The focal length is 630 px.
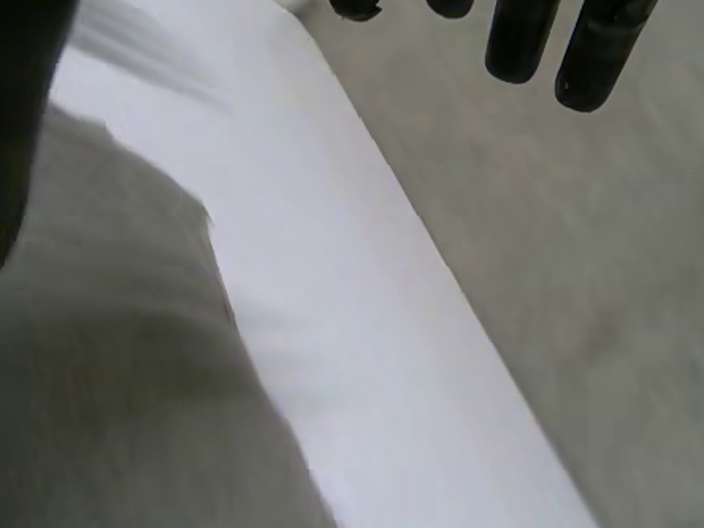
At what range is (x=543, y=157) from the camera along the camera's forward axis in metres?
0.682

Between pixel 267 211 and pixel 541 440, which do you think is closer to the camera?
pixel 267 211

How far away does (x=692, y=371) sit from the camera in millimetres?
585

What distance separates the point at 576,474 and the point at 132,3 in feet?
1.931

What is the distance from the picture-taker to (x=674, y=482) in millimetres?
585

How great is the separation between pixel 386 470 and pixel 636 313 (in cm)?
35.2

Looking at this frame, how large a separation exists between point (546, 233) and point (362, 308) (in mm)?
279

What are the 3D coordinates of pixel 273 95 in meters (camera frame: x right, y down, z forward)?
(-0.077, -0.164, 0.602)

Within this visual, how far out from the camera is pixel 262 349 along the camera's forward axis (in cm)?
35.2

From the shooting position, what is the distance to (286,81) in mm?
656

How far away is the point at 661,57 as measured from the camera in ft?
2.055

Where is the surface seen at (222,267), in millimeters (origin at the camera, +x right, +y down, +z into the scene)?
(-76, 2, 365)

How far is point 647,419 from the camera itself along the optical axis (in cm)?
60.2

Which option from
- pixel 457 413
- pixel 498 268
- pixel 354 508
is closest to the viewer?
pixel 354 508

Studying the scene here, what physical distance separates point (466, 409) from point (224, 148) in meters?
0.290

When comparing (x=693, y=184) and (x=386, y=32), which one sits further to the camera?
(x=386, y=32)

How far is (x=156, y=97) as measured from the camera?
16.51 inches

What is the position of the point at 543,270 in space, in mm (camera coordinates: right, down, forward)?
(201, 6, 669)

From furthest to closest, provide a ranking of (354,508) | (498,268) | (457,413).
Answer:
(498,268) → (457,413) → (354,508)

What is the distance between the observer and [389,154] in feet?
2.571

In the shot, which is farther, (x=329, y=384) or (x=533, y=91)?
(x=533, y=91)

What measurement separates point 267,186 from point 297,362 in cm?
15.9

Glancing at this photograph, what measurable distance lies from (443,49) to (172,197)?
50.7 centimetres
